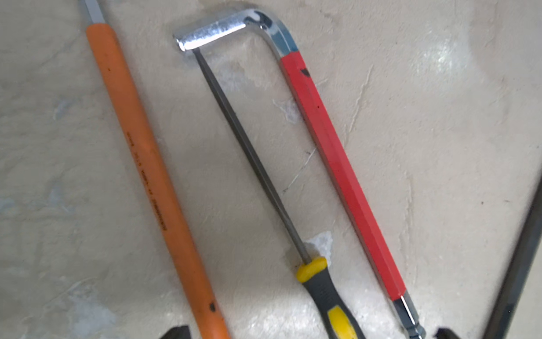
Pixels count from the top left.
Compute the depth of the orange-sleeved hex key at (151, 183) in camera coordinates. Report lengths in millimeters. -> About 138 millimeters
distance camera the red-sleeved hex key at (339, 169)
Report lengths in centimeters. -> About 14.3 centimeters
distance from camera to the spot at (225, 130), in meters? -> About 0.150 meters
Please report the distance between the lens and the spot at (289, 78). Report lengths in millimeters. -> About 144 millimeters
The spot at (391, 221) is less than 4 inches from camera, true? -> No
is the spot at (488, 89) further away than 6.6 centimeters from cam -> Yes
